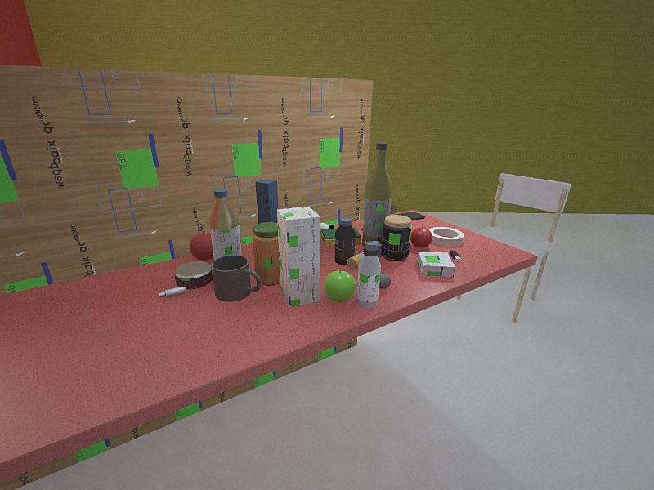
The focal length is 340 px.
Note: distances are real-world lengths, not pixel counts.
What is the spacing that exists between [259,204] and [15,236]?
0.728 metres

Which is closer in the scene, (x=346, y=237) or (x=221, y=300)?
(x=221, y=300)

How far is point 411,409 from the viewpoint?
1.607m

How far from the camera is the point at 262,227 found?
31.08 inches

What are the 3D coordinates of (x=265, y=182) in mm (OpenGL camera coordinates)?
(-166, 169, -929)

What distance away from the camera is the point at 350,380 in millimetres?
1762

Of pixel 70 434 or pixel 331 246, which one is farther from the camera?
pixel 331 246

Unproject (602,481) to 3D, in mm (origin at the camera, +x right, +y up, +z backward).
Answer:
(1055, -905, -1317)

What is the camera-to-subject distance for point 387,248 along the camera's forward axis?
0.942m

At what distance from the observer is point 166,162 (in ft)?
3.764

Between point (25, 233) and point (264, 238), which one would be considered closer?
point (264, 238)

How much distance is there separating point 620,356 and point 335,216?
1835 mm

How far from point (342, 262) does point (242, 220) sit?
1.954ft

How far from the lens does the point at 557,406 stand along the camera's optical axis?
1.635 m

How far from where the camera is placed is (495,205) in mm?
2482

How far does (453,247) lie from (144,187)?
3.315ft

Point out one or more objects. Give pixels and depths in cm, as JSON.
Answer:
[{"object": "can", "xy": [194, 274], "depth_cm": 79.4}, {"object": "box", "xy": [299, 255], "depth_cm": 69.8}, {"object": "bottle", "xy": [369, 278], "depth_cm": 71.1}]

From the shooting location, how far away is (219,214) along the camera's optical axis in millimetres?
794
